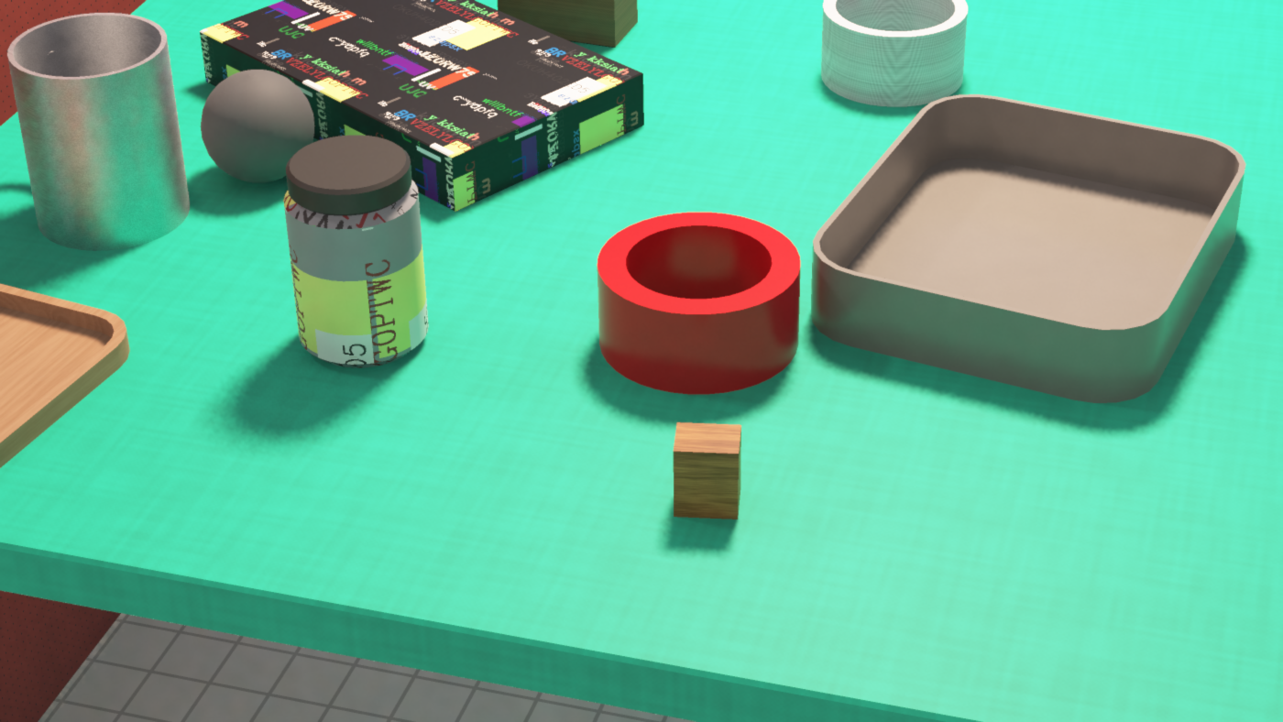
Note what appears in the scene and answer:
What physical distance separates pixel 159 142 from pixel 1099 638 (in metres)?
0.605

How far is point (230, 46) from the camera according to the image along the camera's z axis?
145.4cm

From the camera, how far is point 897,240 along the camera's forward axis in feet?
4.270

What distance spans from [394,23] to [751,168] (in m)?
0.264

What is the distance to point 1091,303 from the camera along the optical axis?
1241 mm

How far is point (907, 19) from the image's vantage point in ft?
4.939

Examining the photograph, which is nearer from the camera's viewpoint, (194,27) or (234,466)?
(234,466)

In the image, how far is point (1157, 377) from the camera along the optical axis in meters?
1.178

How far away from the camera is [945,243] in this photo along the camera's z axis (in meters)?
1.298

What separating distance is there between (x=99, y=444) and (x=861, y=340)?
0.394 meters

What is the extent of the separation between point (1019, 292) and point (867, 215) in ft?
0.322

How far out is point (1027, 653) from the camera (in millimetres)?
1002

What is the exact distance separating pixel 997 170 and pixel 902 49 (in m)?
0.111

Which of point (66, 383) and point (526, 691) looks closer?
point (66, 383)

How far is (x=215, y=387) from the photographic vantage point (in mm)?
1190

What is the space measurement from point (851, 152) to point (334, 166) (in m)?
0.367

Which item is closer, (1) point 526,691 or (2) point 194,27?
(2) point 194,27

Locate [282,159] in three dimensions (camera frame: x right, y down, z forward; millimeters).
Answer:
(-210, -118, 1348)

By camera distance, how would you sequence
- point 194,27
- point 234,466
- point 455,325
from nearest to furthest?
point 234,466 < point 455,325 < point 194,27

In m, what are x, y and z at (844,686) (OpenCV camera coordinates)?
(0.087, 0.139, 0.986)

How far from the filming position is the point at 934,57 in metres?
1.437

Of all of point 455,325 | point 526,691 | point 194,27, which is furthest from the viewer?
point 526,691

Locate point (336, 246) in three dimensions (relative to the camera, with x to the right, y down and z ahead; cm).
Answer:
(-15.3, -5.8, 115.7)
